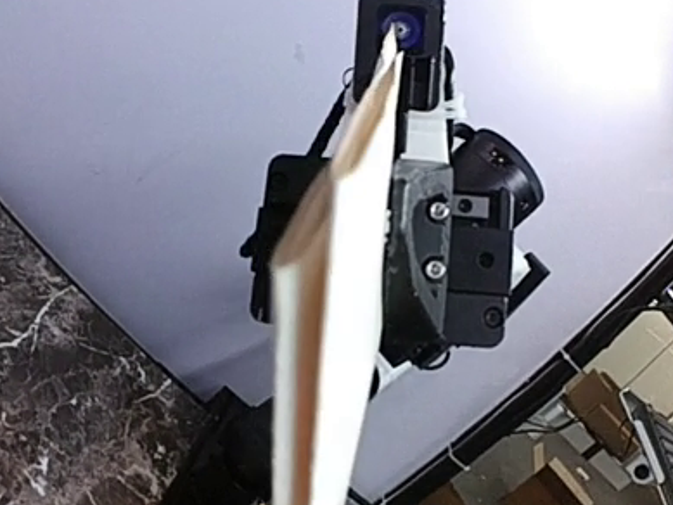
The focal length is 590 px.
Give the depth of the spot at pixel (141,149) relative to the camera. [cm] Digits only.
72.2
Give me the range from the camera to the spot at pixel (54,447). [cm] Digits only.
48.3
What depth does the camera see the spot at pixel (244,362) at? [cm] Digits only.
77.7
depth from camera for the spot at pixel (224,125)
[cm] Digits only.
70.6
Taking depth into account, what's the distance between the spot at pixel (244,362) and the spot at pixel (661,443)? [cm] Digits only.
53.1
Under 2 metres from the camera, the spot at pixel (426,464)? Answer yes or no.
yes
